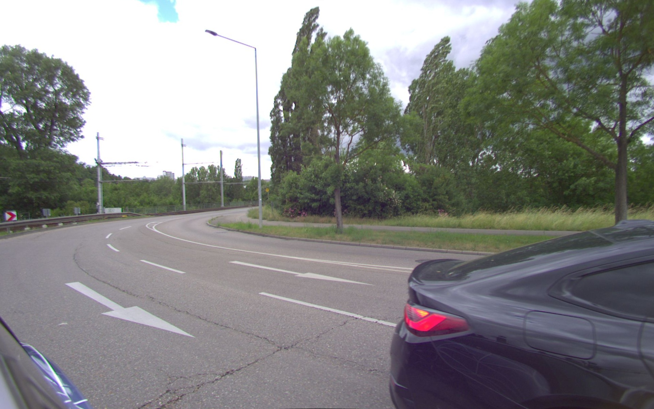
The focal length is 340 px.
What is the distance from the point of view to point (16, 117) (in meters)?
46.2

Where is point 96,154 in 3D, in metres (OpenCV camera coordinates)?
(-30.08, -6.33, 45.43)

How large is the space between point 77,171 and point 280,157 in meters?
34.0

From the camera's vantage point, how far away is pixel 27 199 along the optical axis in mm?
51813

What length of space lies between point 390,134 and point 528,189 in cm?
3077

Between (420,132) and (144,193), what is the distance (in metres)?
68.7

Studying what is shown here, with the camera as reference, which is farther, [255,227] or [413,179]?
[413,179]

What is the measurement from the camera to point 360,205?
2525cm

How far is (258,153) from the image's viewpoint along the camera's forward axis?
21.3m

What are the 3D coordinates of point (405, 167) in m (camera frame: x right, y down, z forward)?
(7.03, -2.91, 28.56)

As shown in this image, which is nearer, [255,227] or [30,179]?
[255,227]

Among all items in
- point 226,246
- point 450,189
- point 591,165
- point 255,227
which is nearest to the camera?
point 226,246

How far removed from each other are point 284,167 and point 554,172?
3156cm

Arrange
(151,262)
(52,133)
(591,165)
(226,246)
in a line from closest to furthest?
(151,262), (226,246), (591,165), (52,133)

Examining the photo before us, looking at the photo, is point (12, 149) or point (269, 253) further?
point (12, 149)

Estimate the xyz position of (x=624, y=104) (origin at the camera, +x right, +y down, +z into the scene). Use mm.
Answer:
(10345, -3282, 11625)

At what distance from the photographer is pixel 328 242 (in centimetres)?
1506

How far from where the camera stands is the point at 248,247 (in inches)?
545

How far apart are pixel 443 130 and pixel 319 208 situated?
18.5 meters

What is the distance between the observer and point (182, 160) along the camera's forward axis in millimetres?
61860

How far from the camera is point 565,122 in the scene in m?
13.8

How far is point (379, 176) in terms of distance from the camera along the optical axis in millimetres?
24942

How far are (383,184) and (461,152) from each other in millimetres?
17732
